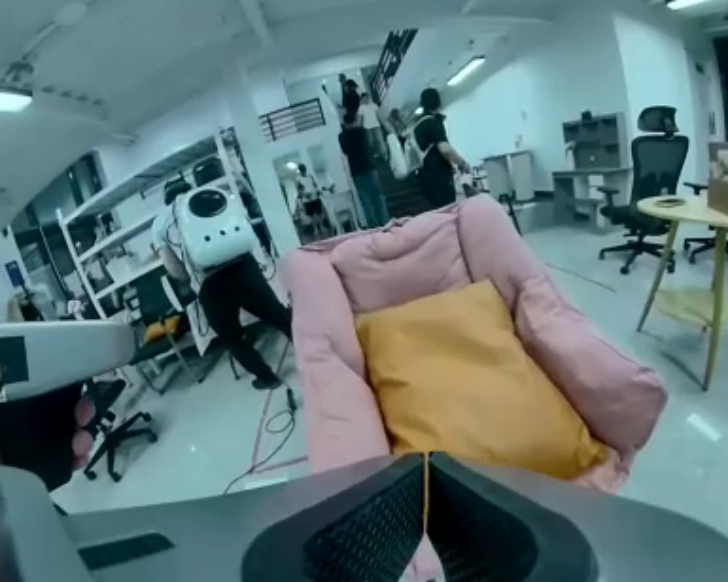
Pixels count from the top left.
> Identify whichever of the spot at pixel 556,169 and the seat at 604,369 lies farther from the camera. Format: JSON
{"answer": "spot at pixel 556,169"}
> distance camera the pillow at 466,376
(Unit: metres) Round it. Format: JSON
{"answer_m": 0.5}
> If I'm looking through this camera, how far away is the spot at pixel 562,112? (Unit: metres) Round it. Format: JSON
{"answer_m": 2.5}
